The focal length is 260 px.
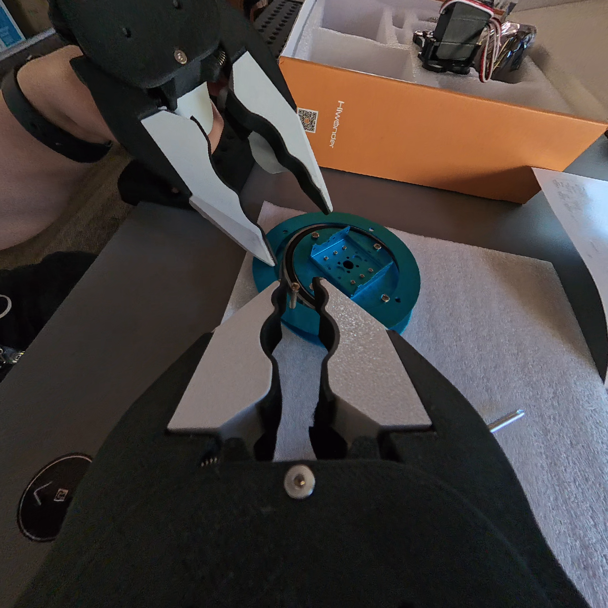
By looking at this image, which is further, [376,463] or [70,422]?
[70,422]

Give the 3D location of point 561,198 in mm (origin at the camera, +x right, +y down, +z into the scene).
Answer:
(240, -99, 238)

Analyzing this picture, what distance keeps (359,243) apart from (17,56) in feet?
9.877

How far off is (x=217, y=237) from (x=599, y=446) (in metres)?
0.306

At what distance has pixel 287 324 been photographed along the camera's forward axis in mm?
162

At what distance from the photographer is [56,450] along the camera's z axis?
0.442 ft

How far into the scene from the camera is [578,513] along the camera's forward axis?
0.470ft

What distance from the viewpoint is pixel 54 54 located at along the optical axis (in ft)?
0.515

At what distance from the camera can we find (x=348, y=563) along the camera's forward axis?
0.133ft

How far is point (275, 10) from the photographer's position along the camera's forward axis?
0.469m

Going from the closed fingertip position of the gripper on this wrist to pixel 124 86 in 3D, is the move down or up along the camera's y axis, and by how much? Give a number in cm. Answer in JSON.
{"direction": "up", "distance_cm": 9.4}

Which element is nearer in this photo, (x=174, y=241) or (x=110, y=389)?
(x=110, y=389)

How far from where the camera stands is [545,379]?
182 millimetres

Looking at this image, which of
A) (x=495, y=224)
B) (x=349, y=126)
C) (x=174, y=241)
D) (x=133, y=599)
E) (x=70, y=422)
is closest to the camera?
(x=133, y=599)

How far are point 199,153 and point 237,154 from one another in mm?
128

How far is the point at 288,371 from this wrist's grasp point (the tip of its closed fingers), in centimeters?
5.9

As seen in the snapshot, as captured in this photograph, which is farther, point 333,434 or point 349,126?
point 349,126

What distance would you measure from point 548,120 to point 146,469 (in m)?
0.351

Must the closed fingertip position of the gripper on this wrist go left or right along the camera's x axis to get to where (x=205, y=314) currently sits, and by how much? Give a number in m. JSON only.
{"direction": "left", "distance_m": 0.069}

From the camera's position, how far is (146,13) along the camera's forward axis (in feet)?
0.403

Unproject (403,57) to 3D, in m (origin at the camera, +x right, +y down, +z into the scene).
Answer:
(0.117, -0.290, 0.299)

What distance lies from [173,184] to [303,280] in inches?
3.68

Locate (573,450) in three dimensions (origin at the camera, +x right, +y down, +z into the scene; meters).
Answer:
(0.169, 0.092, 0.160)

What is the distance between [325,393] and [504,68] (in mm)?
453

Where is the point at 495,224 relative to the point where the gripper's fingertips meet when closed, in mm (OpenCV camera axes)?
(201, -69, 112)

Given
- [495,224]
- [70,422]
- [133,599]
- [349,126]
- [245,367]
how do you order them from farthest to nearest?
1. [495,224]
2. [349,126]
3. [70,422]
4. [245,367]
5. [133,599]

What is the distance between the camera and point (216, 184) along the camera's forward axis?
14.8cm
